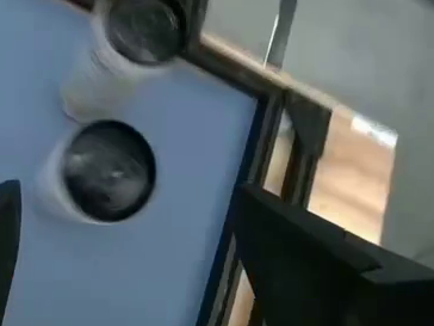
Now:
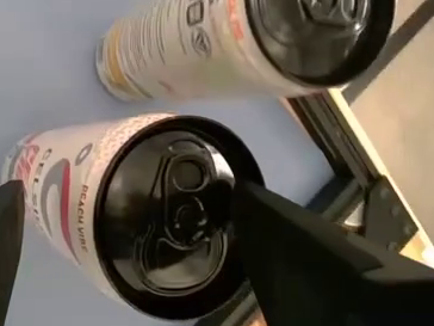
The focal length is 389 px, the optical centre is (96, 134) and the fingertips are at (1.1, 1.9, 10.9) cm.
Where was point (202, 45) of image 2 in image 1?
[106, 70]
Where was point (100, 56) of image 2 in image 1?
[62, 101]
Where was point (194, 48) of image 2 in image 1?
[103, 73]
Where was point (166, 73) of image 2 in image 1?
[97, 93]
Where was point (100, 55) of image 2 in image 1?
[62, 100]
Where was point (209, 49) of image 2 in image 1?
[109, 70]
